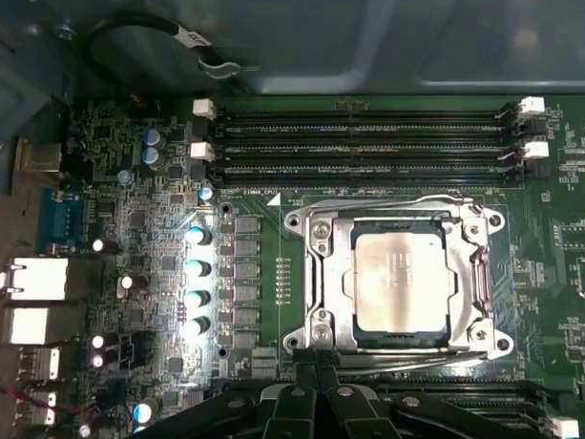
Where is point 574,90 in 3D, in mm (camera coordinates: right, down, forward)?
(138, -63, 183)

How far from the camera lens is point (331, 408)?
10.6 cm

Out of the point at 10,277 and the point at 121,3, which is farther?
the point at 10,277

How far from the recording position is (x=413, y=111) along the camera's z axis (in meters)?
0.183

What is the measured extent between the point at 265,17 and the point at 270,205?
3.16 inches

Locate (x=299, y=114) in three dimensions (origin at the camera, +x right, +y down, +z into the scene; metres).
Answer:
(0.003, -0.051, 0.185)

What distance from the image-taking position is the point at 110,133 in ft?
0.622

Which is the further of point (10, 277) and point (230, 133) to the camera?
point (230, 133)

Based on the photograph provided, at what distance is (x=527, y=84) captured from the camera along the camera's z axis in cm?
17.9

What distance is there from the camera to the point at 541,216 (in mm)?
178

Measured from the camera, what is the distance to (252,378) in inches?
6.72

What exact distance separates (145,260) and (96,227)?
1.16 inches

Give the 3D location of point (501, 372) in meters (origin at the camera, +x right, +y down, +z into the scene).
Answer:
(0.094, 0.069, 0.168)

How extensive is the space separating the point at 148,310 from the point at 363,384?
104 mm

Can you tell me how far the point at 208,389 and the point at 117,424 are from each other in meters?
0.044

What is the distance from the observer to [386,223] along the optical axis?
174 mm

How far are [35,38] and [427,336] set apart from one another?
192mm

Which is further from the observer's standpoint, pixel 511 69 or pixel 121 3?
pixel 511 69

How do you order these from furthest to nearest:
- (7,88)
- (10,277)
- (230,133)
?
1. (230,133)
2. (10,277)
3. (7,88)

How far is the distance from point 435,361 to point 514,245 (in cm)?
6.6

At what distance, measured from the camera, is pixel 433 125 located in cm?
18.3

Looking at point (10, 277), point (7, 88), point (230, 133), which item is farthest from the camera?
point (230, 133)

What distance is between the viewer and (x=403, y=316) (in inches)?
6.50
